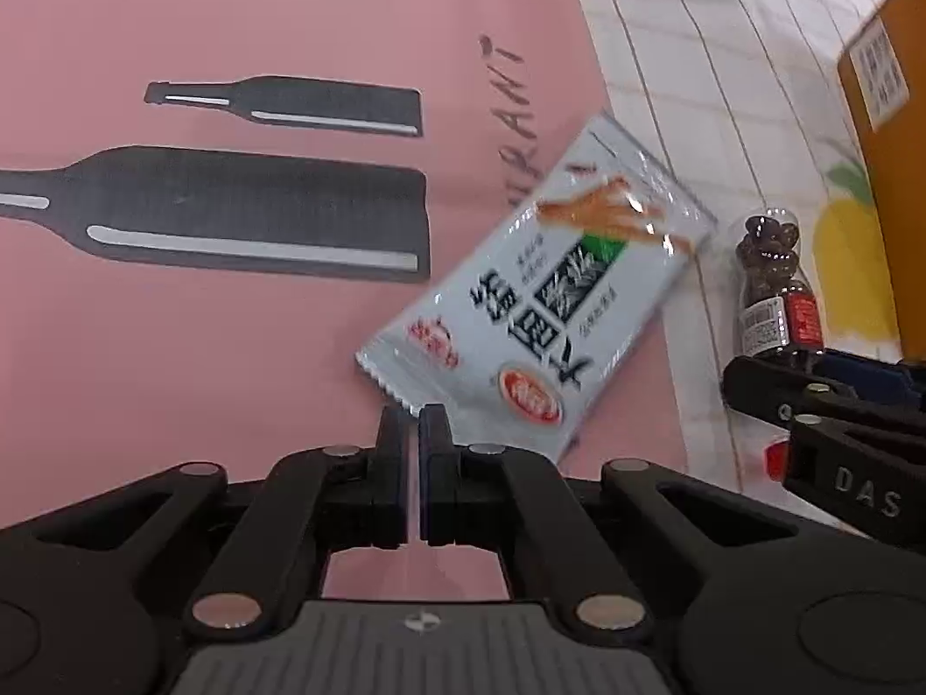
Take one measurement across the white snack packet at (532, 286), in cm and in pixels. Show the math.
True size: about 5.7 cm
Endpoints: (485, 240), (615, 367)
Apparent size = sqrt((615 - 485)^2 + (367 - 240)^2) = 182 px
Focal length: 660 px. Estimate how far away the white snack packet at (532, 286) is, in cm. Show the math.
Depth = focal length * true size / apparent size = 660 * 5.7 / 182 = 20.7 cm
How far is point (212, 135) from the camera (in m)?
0.210
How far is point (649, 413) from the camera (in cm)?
20.0
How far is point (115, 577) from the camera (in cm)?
6.2
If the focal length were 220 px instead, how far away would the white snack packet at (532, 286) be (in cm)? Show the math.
Depth = focal length * true size / apparent size = 220 * 5.7 / 182 = 6.9 cm
